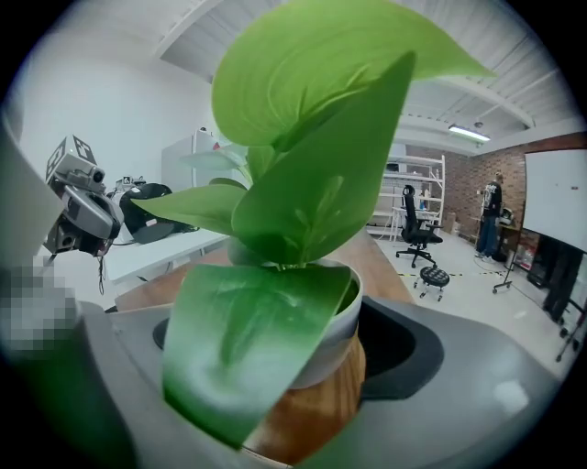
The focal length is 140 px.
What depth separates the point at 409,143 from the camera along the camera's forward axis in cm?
242.6

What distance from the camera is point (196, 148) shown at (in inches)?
34.67

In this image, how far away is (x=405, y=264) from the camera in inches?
66.73

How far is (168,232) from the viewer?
0.544 m

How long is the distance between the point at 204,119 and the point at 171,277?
2139mm

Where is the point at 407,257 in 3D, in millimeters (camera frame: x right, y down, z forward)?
(1886, 437, 1867)

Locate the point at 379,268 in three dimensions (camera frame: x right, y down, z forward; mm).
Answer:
(229, 99, 325)

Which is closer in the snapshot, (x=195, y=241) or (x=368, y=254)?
(x=368, y=254)

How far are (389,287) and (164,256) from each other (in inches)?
24.15

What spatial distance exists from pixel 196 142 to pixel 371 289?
4.563ft

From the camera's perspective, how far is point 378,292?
23.6 centimetres

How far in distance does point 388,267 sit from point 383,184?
4.107m

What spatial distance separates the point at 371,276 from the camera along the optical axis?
295mm

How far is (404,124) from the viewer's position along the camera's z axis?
79.87 inches

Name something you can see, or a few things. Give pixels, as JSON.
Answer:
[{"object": "white pot", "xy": [341, 317]}]

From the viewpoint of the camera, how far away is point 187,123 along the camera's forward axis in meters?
1.171
